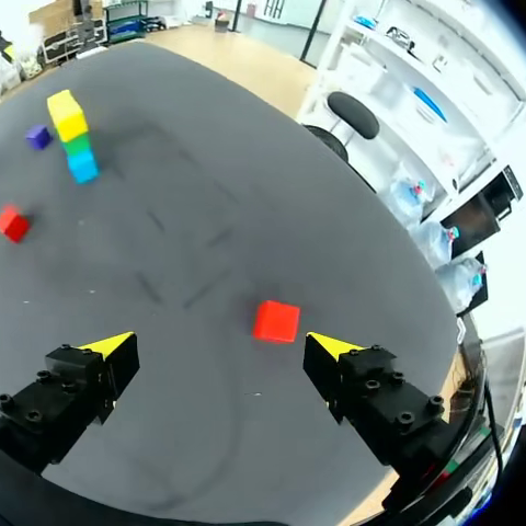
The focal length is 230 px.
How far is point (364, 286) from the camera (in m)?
0.242
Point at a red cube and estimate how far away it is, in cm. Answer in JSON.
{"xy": [276, 322], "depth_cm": 18.1}
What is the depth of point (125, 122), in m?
0.289
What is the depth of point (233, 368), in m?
0.190
